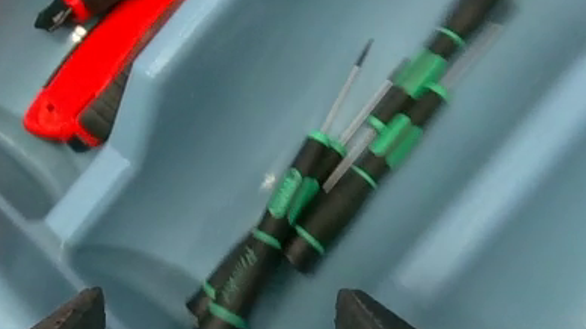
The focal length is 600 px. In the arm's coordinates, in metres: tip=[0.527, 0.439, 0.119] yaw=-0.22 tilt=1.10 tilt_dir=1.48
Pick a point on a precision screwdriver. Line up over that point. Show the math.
Precision screwdriver: pixel (410, 104)
Spot straight below the gripper: (288, 326)
Offset right in the image ≈ 0.057 m
Offset up in the image ≈ 0.091 m
Image right, in the arm's axes = (cos(yaw), sin(yaw)) = (cos(-0.22), sin(-0.22)) = (0.976, -0.218)
Image up, in the arm's axes = (-sin(yaw), cos(yaw)) = (0.218, 0.976)
Move = offset right × image right + offset up × image up = 0.057 × (0.976, -0.218) + 0.091 × (0.218, 0.976) = (0.075, 0.076) m
Goal = tip + move = (0.527, 0.439) + (0.075, 0.076) = (0.602, 0.515) m
Length of the move = √(0.075² + 0.076²) = 0.107 m
Already lined up (within 0.02 m)? 0.107 ≥ 0.02, so no
